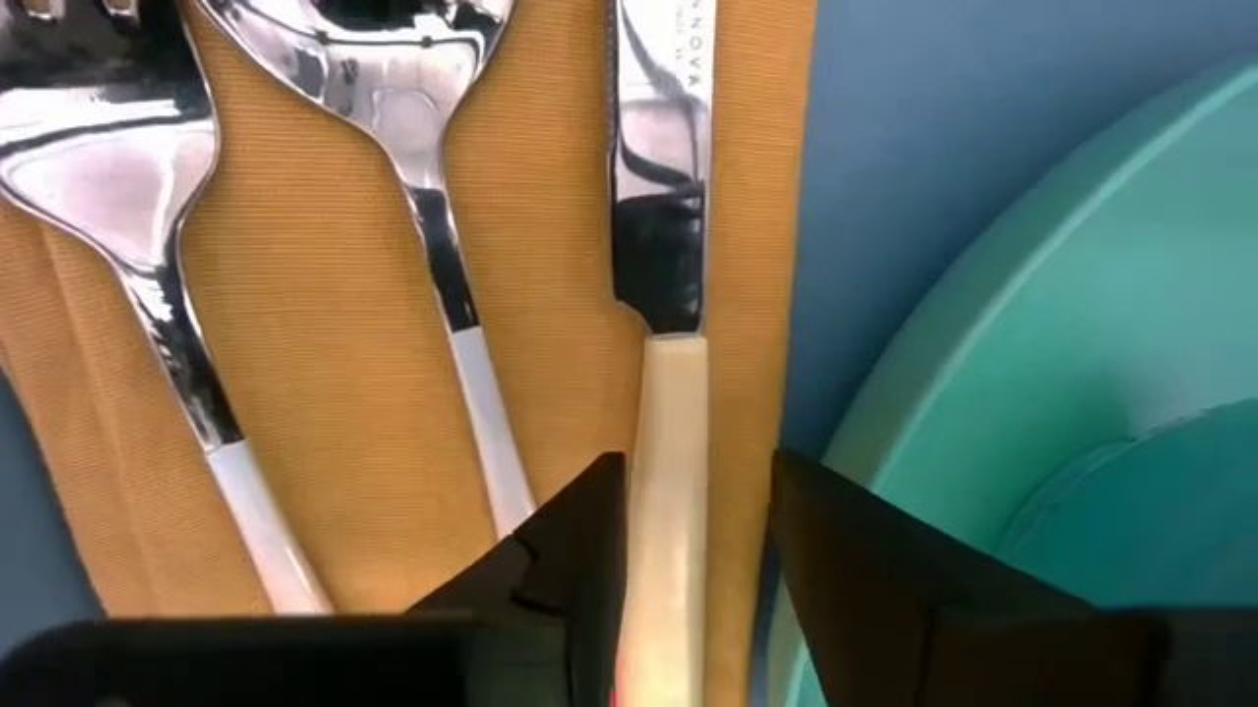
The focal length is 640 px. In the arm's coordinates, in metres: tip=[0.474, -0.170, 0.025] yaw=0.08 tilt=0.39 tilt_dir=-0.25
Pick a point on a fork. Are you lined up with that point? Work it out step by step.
Fork: at (118, 197)
Spot straight below the gripper: (675, 448)
Gap right in the picture ≈ -0.072 m
Gap up in the picture ≈ 0.050 m
Picture right, in the arm's axes = (cos(yaw), sin(yaw)) = (cos(0.08), sin(0.08)) = (0.997, 0.080)
Picture up, in the arm's axes = (-sin(yaw), cos(yaw)) = (-0.080, 0.997)
Move = gap right × picture right + gap up × picture up = -0.072 × (0.997, 0.080) + 0.050 × (-0.080, 0.997) = (-0.076, 0.044) m
Target = tip + move = (0.474, -0.170) + (-0.076, 0.044) = (0.398, -0.126) m
Distance to move = √((-0.076)² + 0.044²) = 0.088 m
Lined up (within 0.02 m)? 0.088 ≥ 0.02, so no
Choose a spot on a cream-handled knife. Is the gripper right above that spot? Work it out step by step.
Cream-handled knife: at (659, 218)
Spot straight below the gripper: (675, 448)
Gap right in the picture ≈ 0.000 m
Gap up in the picture ≈ 0.040 m
Picture right, in the arm's axes = (cos(yaw), sin(yaw)) = (cos(0.08), sin(0.08)) = (0.997, 0.080)
Picture up, in the arm's axes = (-sin(yaw), cos(yaw)) = (-0.080, 0.997)
Move = gap right × picture right + gap up × picture up = 0.000 × (0.997, 0.080) + 0.040 × (-0.080, 0.997) = (-0.003, 0.040) m
Target = tip + move = (0.474, -0.170) + (-0.003, 0.040) = (0.471, -0.130) m
Distance to move = √((-0.003)² + 0.040²) = 0.040 m
Lined up (within 0.02 m)? 0.040 ≥ 0.02, so no
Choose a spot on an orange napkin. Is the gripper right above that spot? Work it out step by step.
Orange napkin: at (376, 334)
Spot straight below the gripper: (675, 448)
Gap right in the picture ≈ -0.046 m
Gap up in the picture ≈ 0.025 m
Picture right, in the arm's axes = (cos(yaw), sin(yaw)) = (cos(0.08), sin(0.08)) = (0.997, 0.080)
Picture up, in the arm's axes = (-sin(yaw), cos(yaw)) = (-0.080, 0.997)
Move = gap right × picture right + gap up × picture up = -0.046 × (0.997, 0.080) + 0.025 × (-0.080, 0.997) = (-0.048, 0.021) m
Target = tip + move = (0.474, -0.170) + (-0.048, 0.021) = (0.426, -0.149) m
Distance to move = √((-0.048)² + 0.021²) = 0.052 m
Lined up (within 0.02 m)? 0.052 ≥ 0.02, so no
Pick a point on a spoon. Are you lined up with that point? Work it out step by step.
Spoon: at (423, 218)
Spot straight below the gripper: (675, 448)
Gap right in the picture ≈ -0.037 m
Gap up in the picture ≈ 0.043 m
Picture right, in the arm's axes = (cos(yaw), sin(yaw)) = (cos(0.08), sin(0.08)) = (0.997, 0.080)
Picture up, in the arm's axes = (-sin(yaw), cos(yaw)) = (-0.080, 0.997)
Move = gap right × picture right + gap up × picture up = -0.037 × (0.997, 0.080) + 0.043 × (-0.080, 0.997) = (-0.040, 0.040) m
Target = tip + move = (0.474, -0.170) + (-0.040, 0.040) = (0.434, -0.130) m
Distance to move = √((-0.040)² + 0.040²) = 0.057 m
Lined up (within 0.02 m)? 0.057 ≥ 0.02, so no
